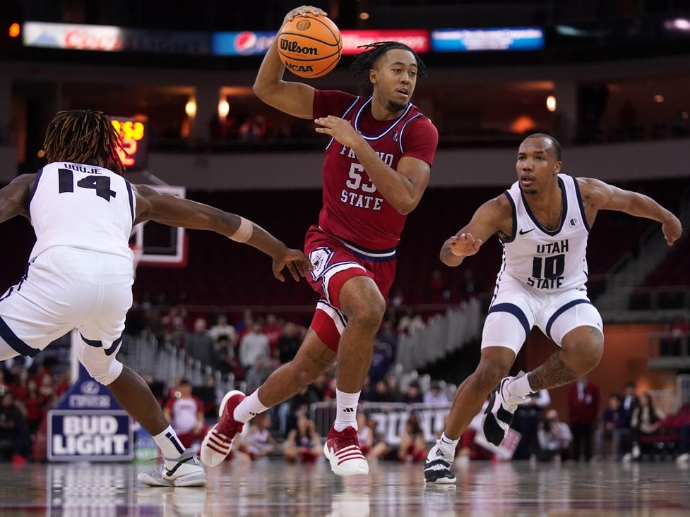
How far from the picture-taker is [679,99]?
111ft

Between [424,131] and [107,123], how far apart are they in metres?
1.86

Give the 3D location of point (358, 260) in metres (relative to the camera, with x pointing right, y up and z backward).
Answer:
(0.08, -0.01, -6.38)

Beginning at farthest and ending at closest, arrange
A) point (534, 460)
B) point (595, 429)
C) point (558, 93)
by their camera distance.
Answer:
point (558, 93), point (595, 429), point (534, 460)

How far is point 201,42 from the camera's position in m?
31.7

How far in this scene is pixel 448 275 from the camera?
93.5 feet

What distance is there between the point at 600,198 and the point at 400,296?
63.6 ft

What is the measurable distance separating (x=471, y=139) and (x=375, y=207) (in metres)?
25.6

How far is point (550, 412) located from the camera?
18.0 m

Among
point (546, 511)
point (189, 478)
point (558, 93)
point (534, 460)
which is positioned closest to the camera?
point (546, 511)

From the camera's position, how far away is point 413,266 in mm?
29062

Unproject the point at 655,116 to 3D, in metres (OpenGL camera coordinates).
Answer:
(10.06, 4.63, -35.37)

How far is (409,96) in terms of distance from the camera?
21.1 feet

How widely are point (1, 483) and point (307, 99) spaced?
2.94 metres

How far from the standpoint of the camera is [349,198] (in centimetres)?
642

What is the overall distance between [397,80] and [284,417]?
11.7 m

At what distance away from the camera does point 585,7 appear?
31.4m

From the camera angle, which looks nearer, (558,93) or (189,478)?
(189,478)

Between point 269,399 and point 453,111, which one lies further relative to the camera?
point 453,111

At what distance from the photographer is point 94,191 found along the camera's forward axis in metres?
5.12

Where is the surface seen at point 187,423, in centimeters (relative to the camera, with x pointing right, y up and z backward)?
(-221, -232, -1522)

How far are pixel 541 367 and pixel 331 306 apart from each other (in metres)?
1.58

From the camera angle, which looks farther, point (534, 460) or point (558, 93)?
point (558, 93)
